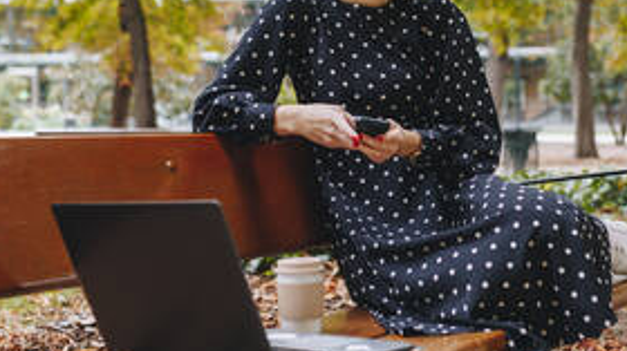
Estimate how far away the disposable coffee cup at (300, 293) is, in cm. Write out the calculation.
Edge pixels: (302, 256), (301, 331)
True span ≈ 18.5 cm
Span in pixels = √((302 - 301)² + (331 - 256)²) = 75 px
Focal length ≈ 980 px
Depth = focal length · true span / span in pixels = 980 · 18.5 / 75 = 241.7 cm
